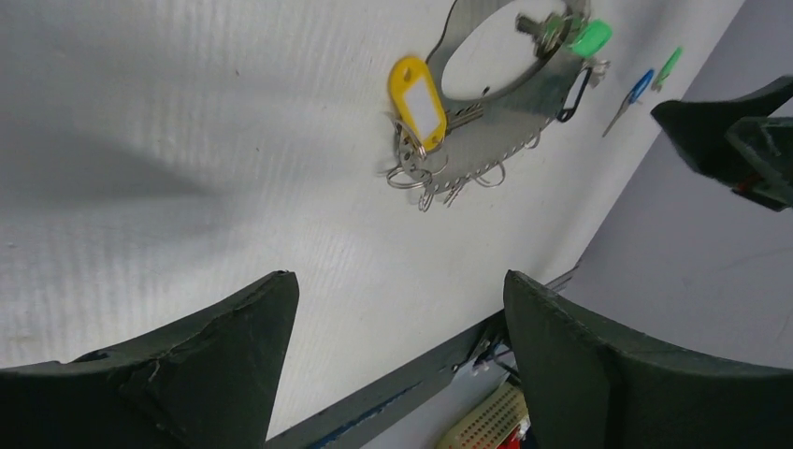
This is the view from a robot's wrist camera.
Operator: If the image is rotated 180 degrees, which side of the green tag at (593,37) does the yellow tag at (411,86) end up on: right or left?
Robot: Right.
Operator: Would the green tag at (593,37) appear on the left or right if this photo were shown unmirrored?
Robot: Right.
